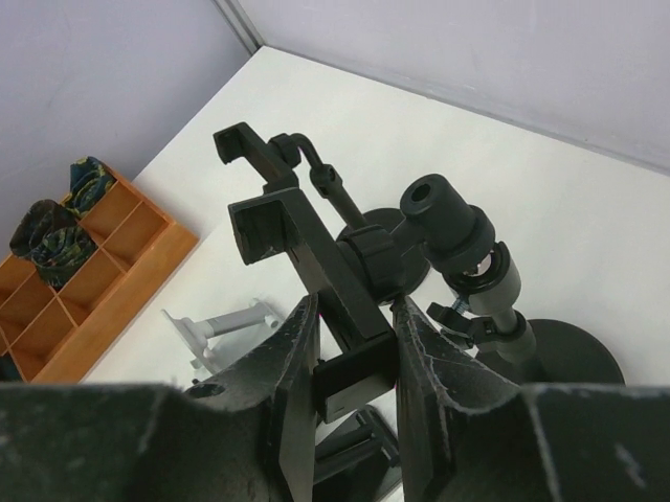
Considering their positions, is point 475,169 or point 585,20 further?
point 475,169

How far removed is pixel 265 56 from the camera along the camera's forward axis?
786 millimetres

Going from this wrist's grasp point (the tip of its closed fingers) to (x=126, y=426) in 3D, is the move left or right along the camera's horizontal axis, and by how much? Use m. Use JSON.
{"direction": "left", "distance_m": 0.023}

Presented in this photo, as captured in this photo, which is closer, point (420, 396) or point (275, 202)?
point (420, 396)

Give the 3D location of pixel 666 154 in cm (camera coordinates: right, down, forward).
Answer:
(31.0, -9.1, 40.2)

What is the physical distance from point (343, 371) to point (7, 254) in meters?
0.810

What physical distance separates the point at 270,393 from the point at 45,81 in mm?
778

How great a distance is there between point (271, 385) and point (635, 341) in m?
0.372

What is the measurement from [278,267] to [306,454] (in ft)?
1.478

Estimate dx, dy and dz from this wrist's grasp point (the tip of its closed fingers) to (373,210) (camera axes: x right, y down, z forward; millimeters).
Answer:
(36, -63, 360)

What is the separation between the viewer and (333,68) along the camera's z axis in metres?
0.691

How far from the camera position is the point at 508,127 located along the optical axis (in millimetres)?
503

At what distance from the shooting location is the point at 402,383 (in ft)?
0.352

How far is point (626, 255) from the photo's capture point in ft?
1.250

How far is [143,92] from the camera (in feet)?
2.532

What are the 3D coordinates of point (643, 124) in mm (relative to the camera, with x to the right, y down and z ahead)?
(282, -115, 394)

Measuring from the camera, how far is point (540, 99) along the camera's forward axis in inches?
18.14

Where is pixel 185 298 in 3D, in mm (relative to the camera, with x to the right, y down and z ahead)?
(-187, 60, 581)

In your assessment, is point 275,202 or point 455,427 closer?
point 455,427

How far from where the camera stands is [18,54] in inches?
25.37

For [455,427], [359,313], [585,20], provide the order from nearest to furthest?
[455,427], [359,313], [585,20]

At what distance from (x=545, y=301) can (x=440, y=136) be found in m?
0.242

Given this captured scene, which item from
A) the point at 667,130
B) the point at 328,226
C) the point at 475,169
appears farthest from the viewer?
the point at 328,226

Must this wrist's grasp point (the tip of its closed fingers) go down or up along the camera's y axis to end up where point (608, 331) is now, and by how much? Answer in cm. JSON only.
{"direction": "down", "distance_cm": 4.9}

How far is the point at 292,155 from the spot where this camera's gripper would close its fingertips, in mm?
197

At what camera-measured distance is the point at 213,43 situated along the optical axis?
0.806 meters

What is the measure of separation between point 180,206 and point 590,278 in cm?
54.6
